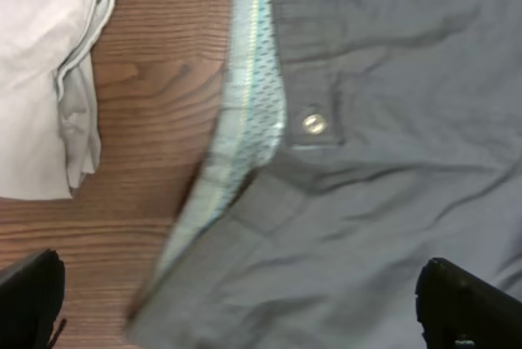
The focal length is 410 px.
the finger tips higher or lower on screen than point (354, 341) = Higher
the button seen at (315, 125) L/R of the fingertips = Right
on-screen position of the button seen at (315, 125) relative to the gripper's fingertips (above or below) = Above
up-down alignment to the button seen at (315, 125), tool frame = Down 7.2 cm
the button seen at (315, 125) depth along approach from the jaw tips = 22.8 cm
